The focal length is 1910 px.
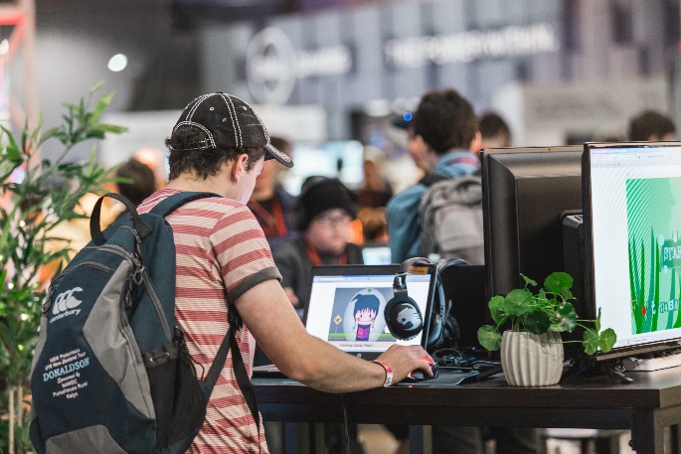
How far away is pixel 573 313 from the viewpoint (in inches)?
150

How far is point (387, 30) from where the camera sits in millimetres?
24082

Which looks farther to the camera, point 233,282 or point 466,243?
point 466,243

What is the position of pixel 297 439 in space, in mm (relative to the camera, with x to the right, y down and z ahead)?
(-101, 504, 4525)

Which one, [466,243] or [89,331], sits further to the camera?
[466,243]

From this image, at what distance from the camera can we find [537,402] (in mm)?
3784

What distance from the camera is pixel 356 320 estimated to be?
15.5 feet

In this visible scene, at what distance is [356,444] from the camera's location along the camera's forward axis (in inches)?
264

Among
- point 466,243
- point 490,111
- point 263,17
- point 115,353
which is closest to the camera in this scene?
point 115,353

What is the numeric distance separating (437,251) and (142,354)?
287 cm

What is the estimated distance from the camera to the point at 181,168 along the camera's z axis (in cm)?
392

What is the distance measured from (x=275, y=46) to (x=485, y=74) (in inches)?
157

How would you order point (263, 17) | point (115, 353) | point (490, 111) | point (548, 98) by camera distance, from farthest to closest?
point (263, 17), point (548, 98), point (490, 111), point (115, 353)

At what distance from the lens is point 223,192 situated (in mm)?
3893

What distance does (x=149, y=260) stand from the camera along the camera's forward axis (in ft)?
11.7

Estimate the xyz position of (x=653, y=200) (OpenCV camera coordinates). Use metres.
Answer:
(0.68, -0.06, 4.15)

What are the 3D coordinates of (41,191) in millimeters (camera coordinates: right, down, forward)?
(-907, -108, 5785)

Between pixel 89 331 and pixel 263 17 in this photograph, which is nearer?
pixel 89 331

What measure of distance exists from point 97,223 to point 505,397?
91 centimetres

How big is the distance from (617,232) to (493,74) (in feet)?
62.0

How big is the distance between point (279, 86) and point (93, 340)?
22256 millimetres

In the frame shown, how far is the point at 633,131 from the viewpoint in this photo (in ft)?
29.9

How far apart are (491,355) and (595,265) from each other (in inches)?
34.8
